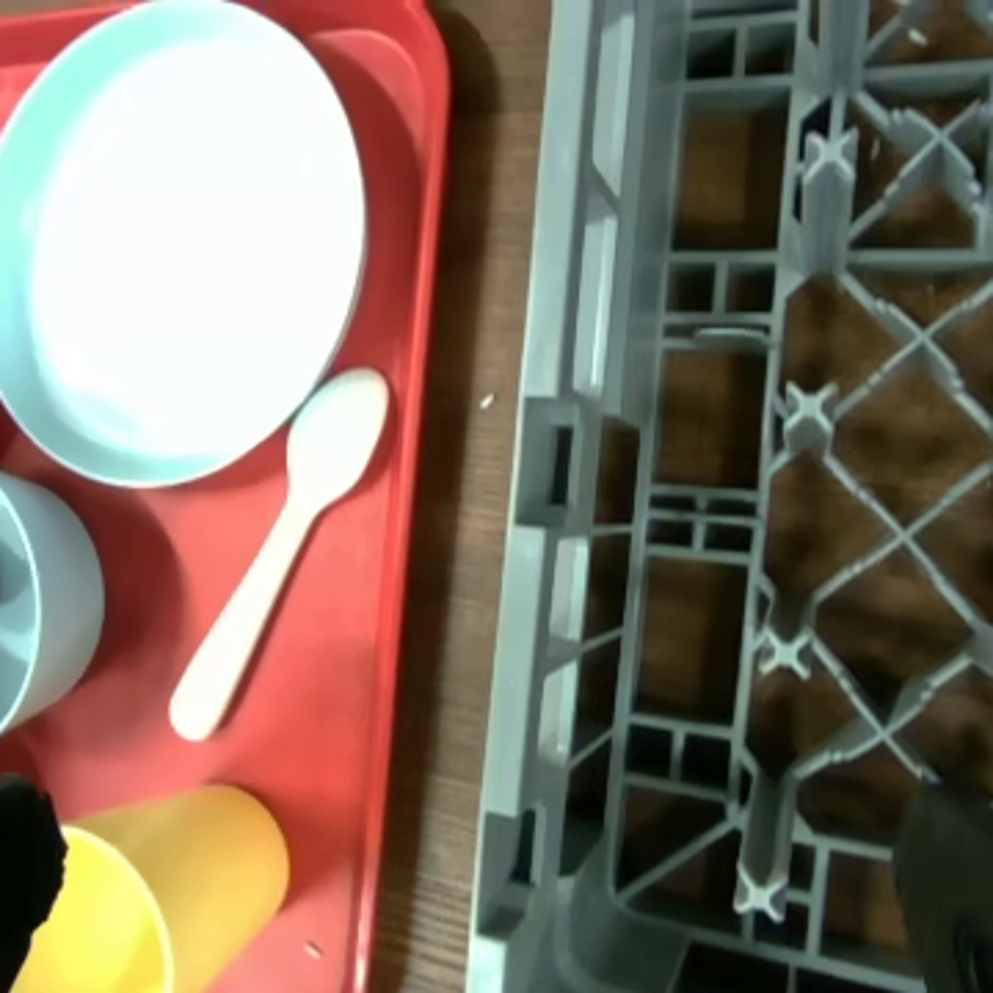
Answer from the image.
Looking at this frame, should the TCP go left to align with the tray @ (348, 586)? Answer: Yes.
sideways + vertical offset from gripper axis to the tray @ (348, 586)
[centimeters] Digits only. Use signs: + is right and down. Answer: [-4.6, 9.5]
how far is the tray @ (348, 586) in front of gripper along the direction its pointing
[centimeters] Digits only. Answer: 21.1
